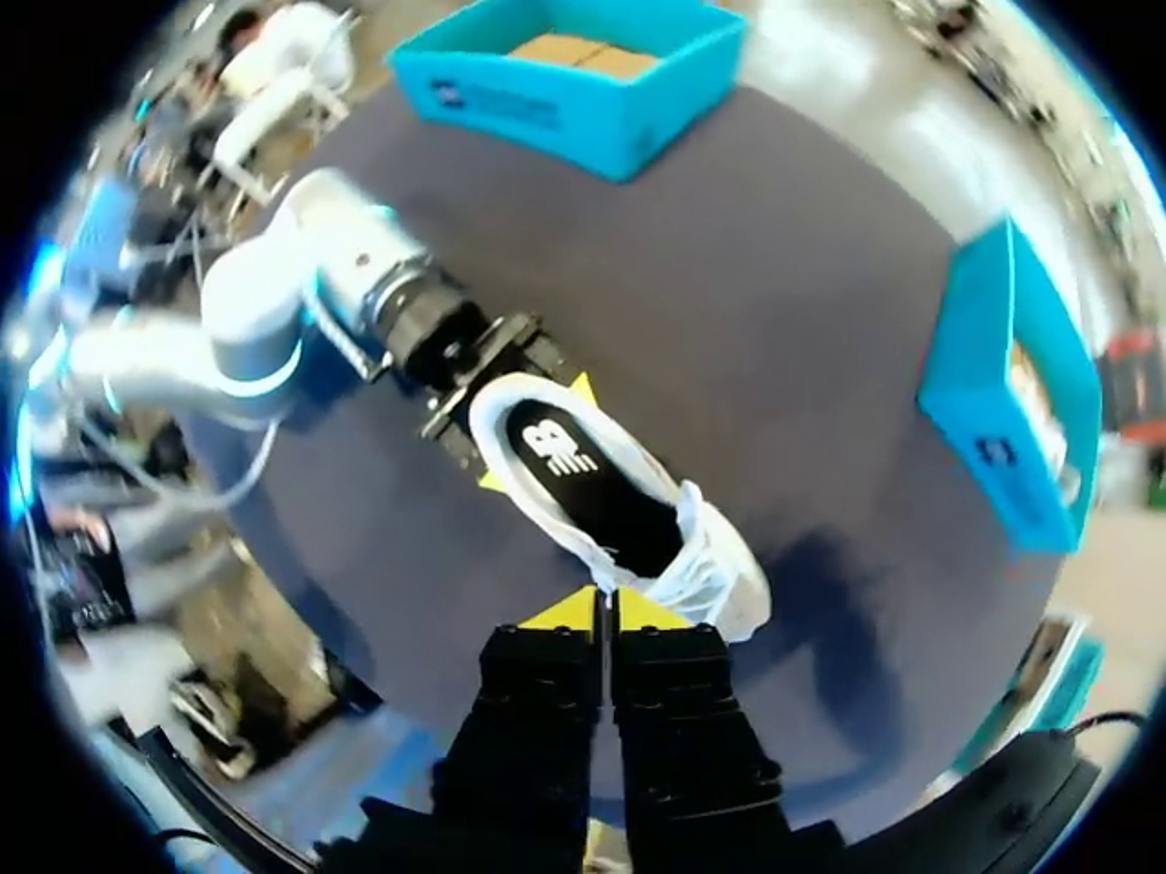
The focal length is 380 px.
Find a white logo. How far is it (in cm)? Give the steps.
Pixel: (552, 445)
Edge pixels: (535, 426), (579, 473)
Apparent size = √((579 − 535)² + (473 − 426)²) = 64 px
True size ≈ 5.0 cm
Distance = focal length × true size / apparent size = 380 × 5.0 / 64 = 29.7 cm
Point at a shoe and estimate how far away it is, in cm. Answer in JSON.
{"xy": [585, 481], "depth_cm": 30.1}
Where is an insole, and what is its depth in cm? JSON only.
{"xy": [625, 519], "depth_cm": 30.5}
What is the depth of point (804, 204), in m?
0.35
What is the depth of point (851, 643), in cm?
32.8
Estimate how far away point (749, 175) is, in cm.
34.8
